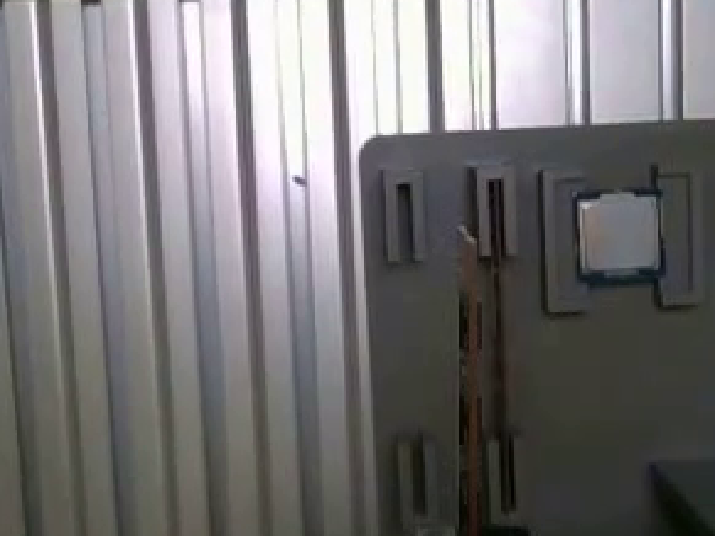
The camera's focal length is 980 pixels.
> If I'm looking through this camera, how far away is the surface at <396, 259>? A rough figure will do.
394 mm.
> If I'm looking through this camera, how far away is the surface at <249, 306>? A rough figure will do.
409 mm.
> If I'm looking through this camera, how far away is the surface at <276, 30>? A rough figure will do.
399 mm.
